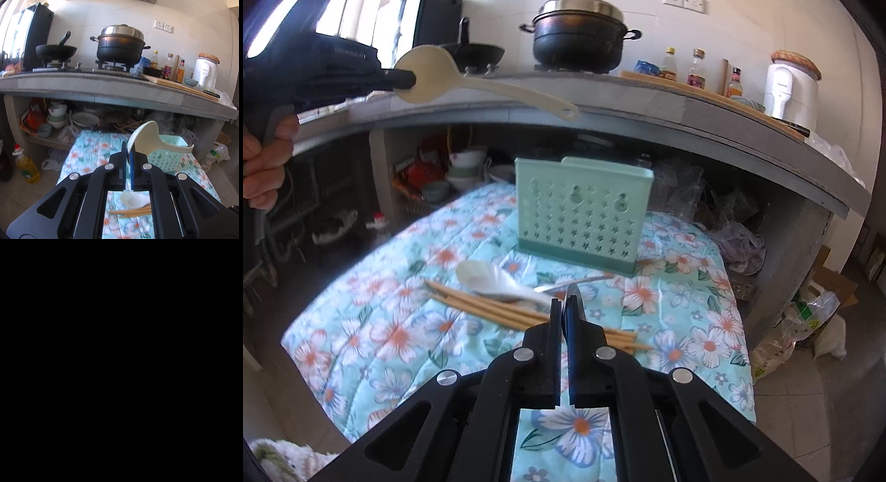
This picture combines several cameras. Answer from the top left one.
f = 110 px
How far does the holder at (166,156) sit from the white spoon at (133,199)? Roughly is fine.
Looks like 7 inches.
Compute the depth of the wok at (56,50) in camera coordinates. Roughly is fine.
Roughly 19 inches from the viewpoint.
depth from camera for the holder at (166,156)
Roughly is fine.
Somewhere near 13 inches.
How far into the scene is the cream plastic rice spoon at (146,136), counting from the camera? Roughly is fine.
Roughly 5 inches from the viewpoint.
The white spoon at (133,199) — depth? Roughly is fine.
The white spoon at (133,199) sits about 11 inches away.
